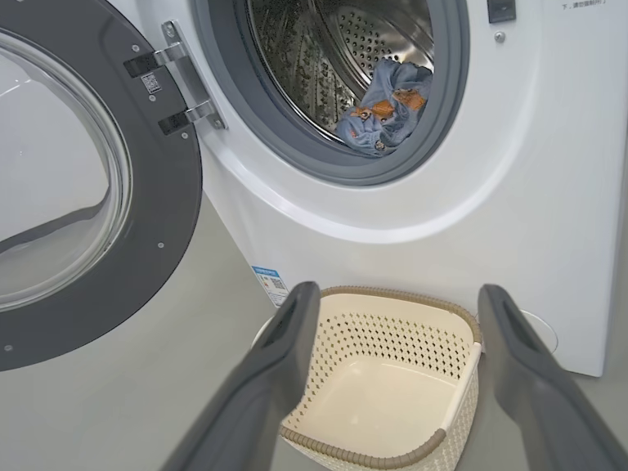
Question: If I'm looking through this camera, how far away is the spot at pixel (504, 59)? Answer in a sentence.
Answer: The depth is 30.7 cm.

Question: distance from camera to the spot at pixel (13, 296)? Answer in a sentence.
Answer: It's roughly 49.1 cm from the lens.

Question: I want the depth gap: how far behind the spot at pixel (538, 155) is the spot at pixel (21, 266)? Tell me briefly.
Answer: Around 16.8 cm deeper.

